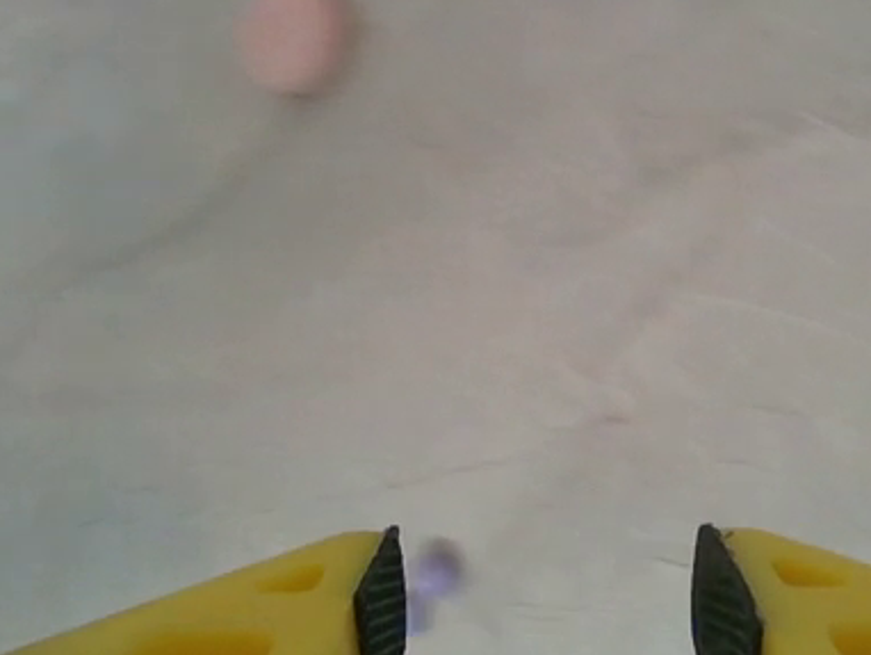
Give the sideways direction in the photo in which the pinkish-tan blob must be moved to align with the gripper.
right
Suppose the gripper extends 0.22 metres forward. Do the fingertips end up short of the point level with the pinkish-tan blob?
Yes
